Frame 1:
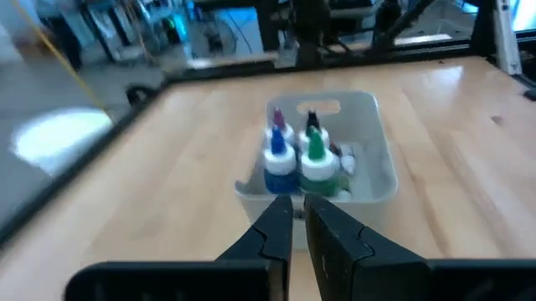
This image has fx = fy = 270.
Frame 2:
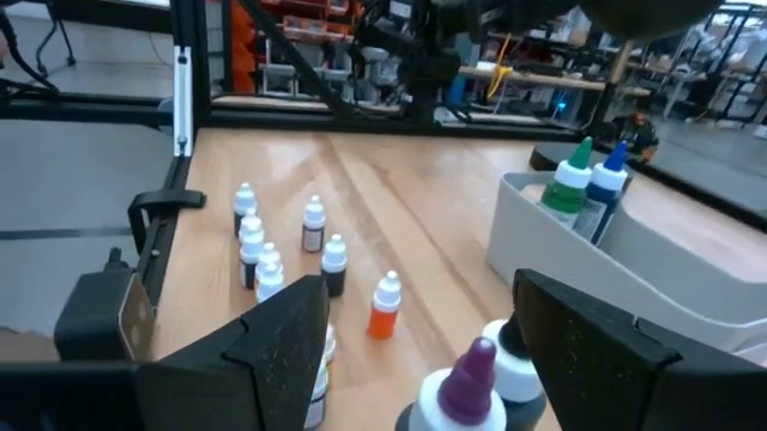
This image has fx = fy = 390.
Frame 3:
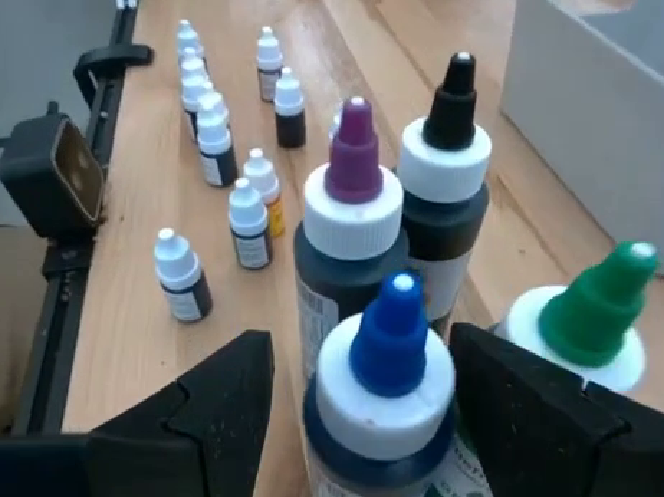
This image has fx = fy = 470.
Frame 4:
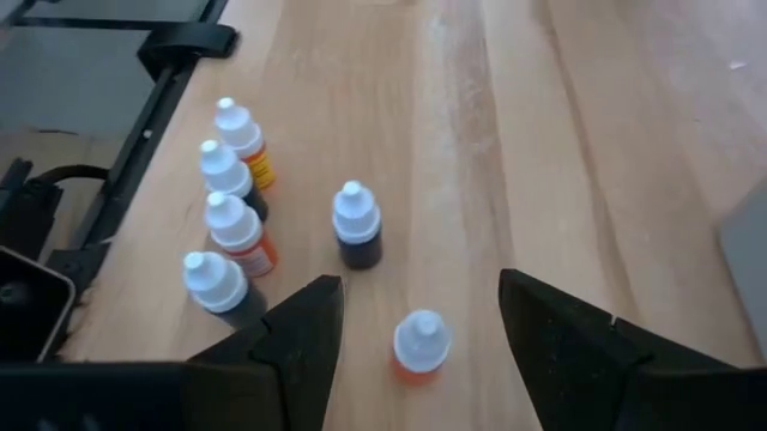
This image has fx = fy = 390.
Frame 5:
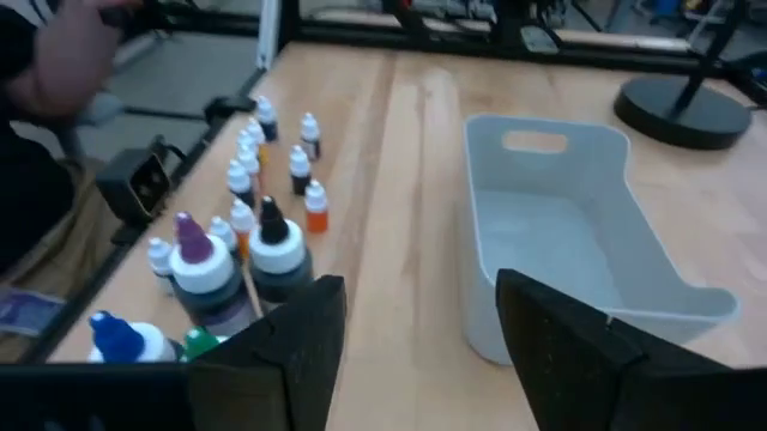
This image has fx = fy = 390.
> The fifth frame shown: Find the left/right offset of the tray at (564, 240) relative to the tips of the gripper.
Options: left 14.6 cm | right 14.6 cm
right 14.6 cm
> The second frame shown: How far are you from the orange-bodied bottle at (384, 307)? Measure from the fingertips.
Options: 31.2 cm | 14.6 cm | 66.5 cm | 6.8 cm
14.6 cm
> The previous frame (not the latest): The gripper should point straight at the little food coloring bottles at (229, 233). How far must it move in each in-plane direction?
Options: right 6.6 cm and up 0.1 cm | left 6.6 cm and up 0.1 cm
left 6.6 cm and up 0.1 cm
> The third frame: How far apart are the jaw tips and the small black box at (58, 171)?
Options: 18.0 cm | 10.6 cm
18.0 cm
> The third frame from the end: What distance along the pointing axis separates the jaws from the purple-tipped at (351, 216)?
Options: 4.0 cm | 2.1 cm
2.1 cm
